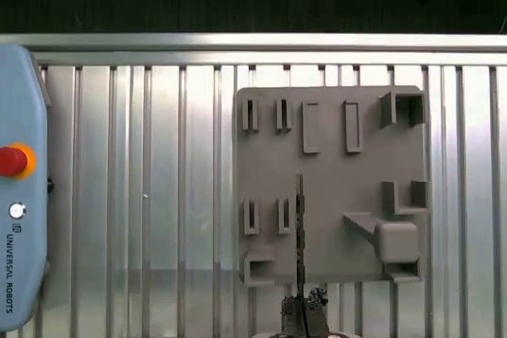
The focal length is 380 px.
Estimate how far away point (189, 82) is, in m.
0.425
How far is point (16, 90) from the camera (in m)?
0.379
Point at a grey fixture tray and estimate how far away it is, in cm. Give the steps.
Pixel: (353, 139)
Endpoints: (329, 88), (335, 282)
Size in the image = sqrt((335 - 329)^2 + (282 - 88)^2) = 194 px
Real size ≈ 21.4 cm
Distance from the camera = focal length * real size / size in the image = 380 * 21.4 / 194 = 41.9 cm
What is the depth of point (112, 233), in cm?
41.8
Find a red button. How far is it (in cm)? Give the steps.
Pixel: (8, 160)
Endpoints: (8, 147), (8, 176)
Size in the image = 176 - 147 = 29 px
Real size ≈ 2.8 cm
Distance from the camera = focal length * real size / size in the image = 380 * 2.8 / 29 = 36.7 cm
